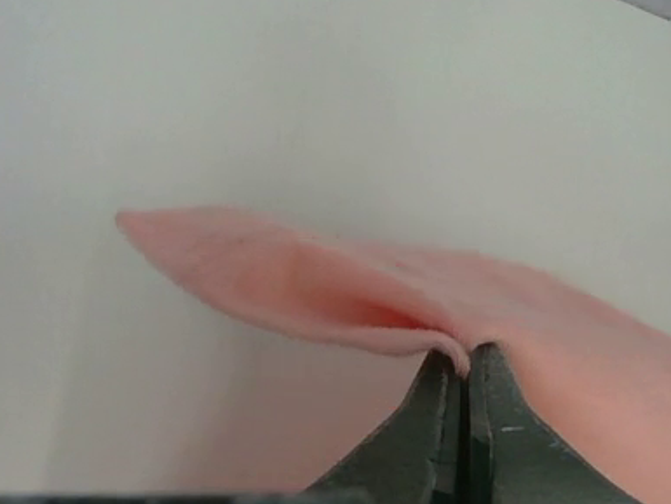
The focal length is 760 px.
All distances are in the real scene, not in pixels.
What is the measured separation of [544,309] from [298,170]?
0.393ft

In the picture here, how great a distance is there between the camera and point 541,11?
39.2 cm

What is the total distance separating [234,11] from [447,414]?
27.4cm

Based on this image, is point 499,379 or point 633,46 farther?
point 633,46

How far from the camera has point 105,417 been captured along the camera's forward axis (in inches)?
10.91

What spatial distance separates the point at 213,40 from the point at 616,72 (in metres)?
0.212

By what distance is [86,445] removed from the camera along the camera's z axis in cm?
27.3

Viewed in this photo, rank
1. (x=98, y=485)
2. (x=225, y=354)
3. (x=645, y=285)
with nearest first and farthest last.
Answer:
(x=98, y=485) < (x=225, y=354) < (x=645, y=285)

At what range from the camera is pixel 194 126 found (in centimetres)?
31.9

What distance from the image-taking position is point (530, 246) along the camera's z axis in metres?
0.346

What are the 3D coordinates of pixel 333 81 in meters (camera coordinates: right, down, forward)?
(0.001, -0.076, 0.344)

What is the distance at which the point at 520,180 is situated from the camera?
35.6 cm

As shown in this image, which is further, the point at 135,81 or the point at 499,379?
the point at 135,81

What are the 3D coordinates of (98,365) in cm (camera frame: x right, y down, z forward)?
(-8.0, 4.0, 28.2)

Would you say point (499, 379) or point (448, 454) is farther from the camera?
point (499, 379)

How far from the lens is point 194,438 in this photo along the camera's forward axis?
28.2 cm

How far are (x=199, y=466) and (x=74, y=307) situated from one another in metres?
0.071

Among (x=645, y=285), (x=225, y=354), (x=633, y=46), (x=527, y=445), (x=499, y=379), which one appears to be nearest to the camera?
(x=527, y=445)

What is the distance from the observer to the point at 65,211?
0.296m

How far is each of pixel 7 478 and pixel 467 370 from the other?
194 millimetres

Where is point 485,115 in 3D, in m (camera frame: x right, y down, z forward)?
(0.073, -0.066, 0.361)

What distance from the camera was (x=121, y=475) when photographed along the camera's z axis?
27.2 cm

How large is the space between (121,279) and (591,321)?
195 mm
